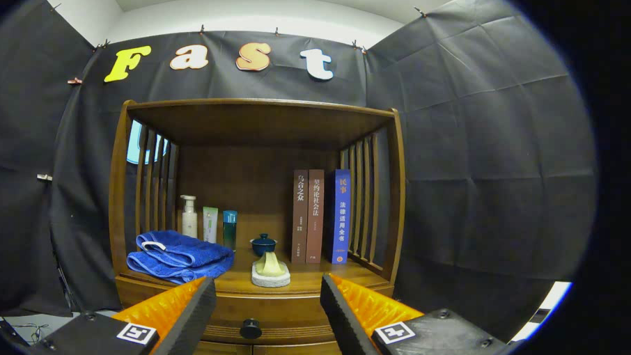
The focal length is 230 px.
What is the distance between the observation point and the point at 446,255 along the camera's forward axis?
0.761 metres

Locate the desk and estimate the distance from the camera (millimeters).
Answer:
(306, 282), 412 millimeters

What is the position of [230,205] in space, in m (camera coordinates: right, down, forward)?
(-0.265, 0.101, 0.674)

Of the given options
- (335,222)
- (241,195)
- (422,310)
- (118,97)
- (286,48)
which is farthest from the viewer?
(286,48)

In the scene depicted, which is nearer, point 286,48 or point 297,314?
point 297,314

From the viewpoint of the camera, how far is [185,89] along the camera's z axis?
986 mm

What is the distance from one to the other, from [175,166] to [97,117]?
0.853 m

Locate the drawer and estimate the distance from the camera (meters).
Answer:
(251, 319), 0.320 meters

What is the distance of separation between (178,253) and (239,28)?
156.4 cm

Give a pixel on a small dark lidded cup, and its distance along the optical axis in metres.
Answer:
(263, 244), 0.567 metres

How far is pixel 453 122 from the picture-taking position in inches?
31.92

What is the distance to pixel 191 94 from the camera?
0.995 m

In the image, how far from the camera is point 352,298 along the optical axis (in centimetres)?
10.8

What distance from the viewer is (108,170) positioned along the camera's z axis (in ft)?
2.656

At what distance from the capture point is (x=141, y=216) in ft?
1.290

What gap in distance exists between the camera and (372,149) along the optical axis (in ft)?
1.776

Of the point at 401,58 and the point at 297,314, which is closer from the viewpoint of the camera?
the point at 297,314

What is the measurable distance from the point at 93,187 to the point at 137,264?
0.928 metres

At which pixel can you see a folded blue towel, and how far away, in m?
[178, 256], 0.355 m

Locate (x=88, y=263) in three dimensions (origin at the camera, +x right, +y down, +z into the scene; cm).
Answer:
(-122.9, 55.3, 69.0)

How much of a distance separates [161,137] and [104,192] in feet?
2.434
